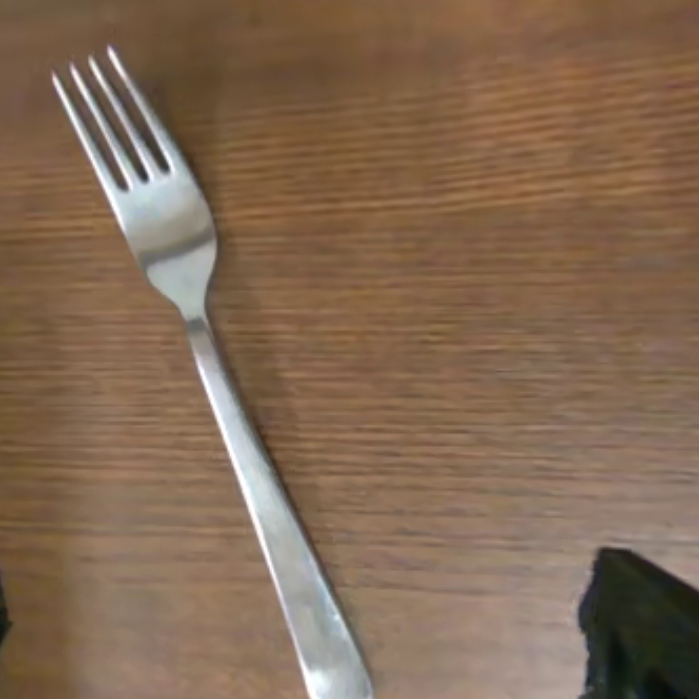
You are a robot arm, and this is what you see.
the loose fork at pixel (213, 367) left or right of hand	left
end effector to the loose fork at pixel (213, 367) axial	4.1in
